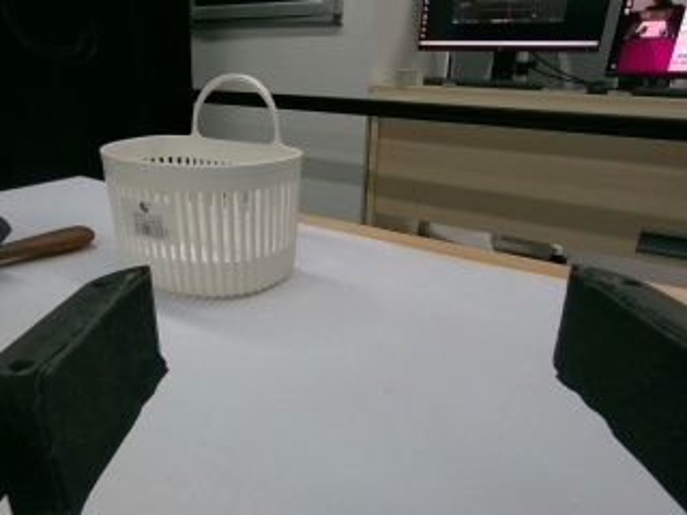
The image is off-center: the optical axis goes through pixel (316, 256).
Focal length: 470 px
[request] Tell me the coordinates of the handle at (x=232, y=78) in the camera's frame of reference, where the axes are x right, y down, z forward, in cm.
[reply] (-6.8, -14.7, 38.1)
